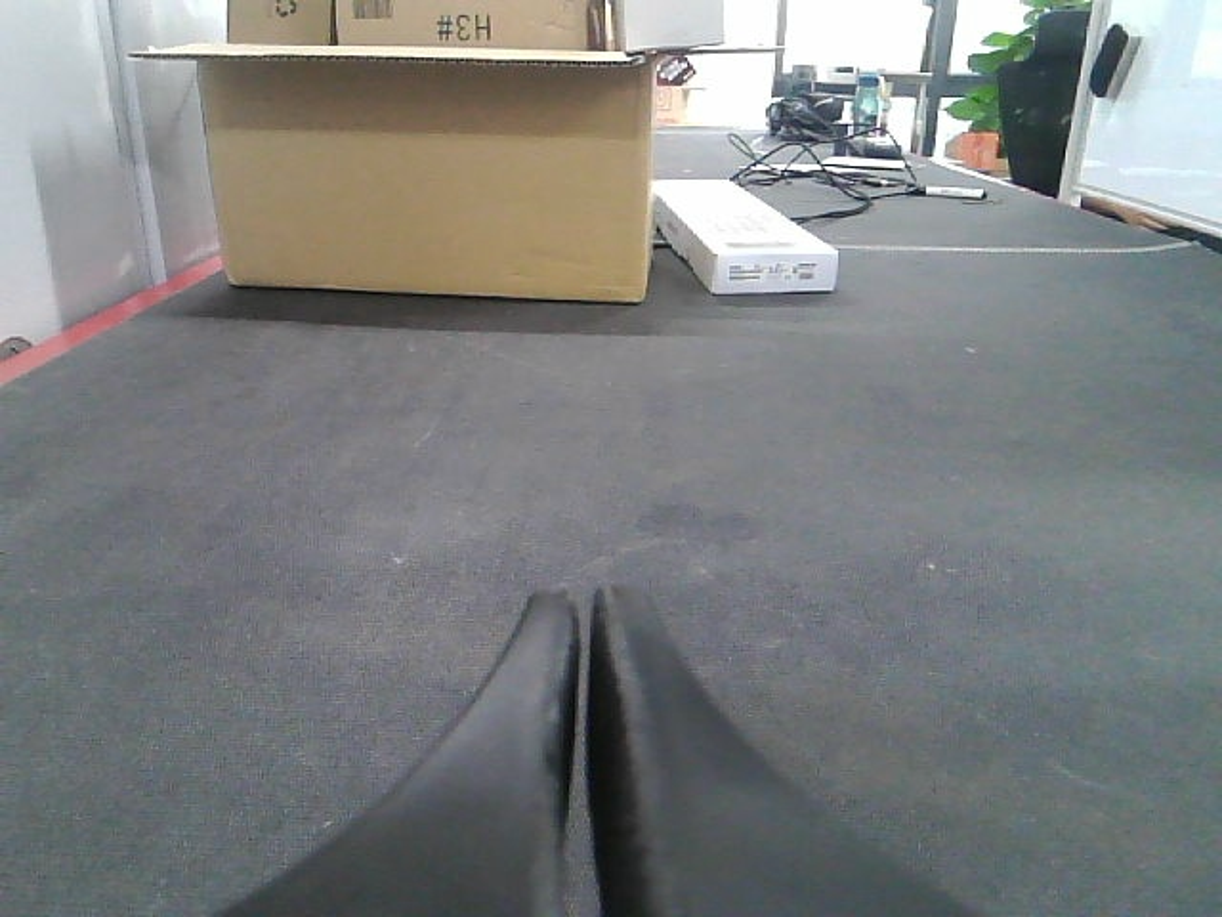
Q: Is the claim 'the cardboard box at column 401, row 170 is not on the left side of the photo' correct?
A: no
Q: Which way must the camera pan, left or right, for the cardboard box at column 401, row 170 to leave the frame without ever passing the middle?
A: right
